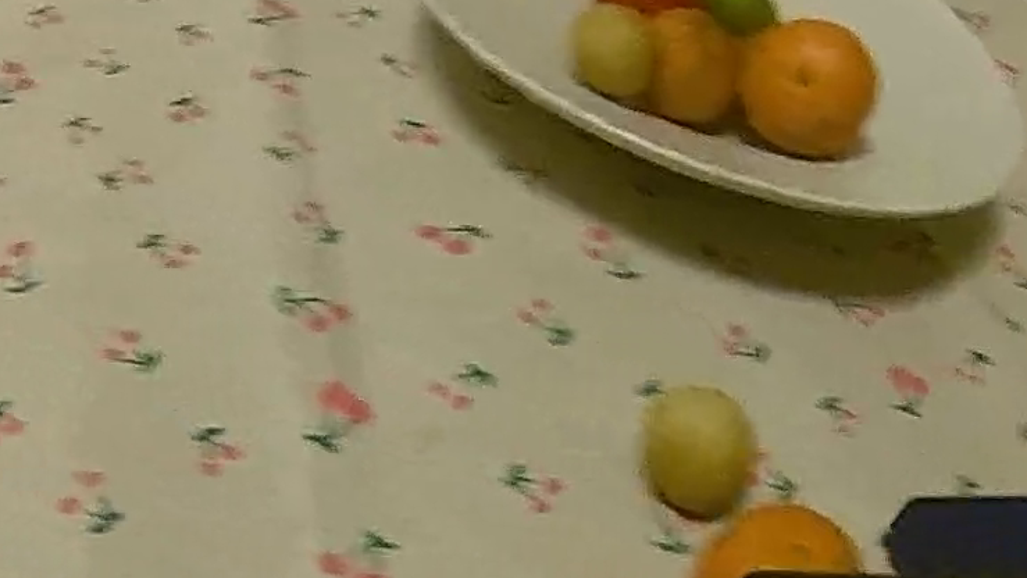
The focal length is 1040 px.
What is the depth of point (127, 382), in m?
0.220
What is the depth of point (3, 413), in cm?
21.2
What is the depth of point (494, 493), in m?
0.217
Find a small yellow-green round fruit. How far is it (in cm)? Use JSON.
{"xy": [699, 452], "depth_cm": 21.1}
